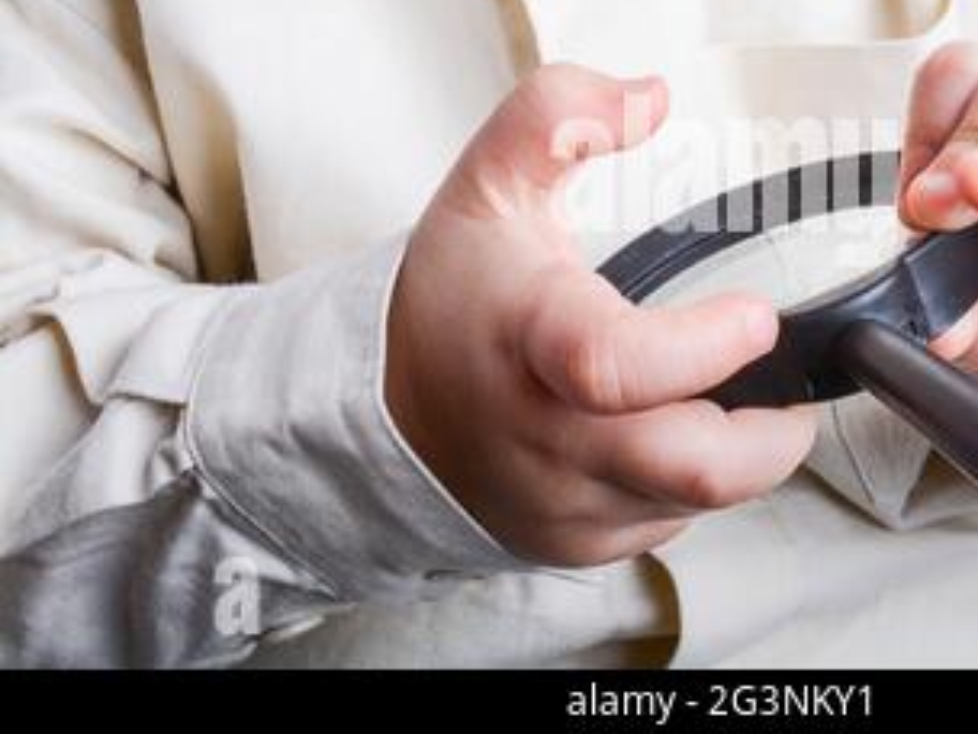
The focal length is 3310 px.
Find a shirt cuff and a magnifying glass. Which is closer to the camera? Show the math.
Shirt cuff: pixel (326, 436), depth ≈ 76.2 cm
Magnifying glass: pixel (857, 320), depth ≈ 69.2 cm
Compare the depths: 69.2 < 76.2
Closer: magnifying glass
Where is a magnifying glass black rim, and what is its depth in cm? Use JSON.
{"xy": [831, 313], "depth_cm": 69.2}
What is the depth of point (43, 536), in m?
0.800
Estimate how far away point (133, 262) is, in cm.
85.7
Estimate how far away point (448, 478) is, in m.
0.761
